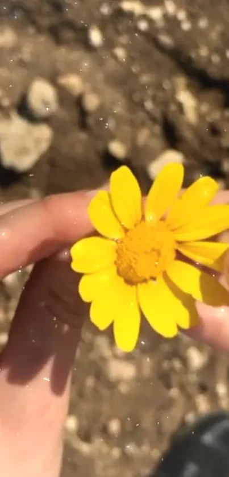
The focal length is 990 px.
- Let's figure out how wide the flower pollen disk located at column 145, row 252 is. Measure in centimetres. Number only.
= 1.4
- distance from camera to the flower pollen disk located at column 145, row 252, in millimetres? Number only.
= 207
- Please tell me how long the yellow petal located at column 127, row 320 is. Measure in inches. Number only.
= 0.5
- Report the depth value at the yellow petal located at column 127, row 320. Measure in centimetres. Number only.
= 20.8
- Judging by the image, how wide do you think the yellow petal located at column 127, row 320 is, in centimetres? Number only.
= 0.5
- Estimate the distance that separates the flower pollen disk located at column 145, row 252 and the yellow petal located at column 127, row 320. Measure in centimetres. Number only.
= 1.5
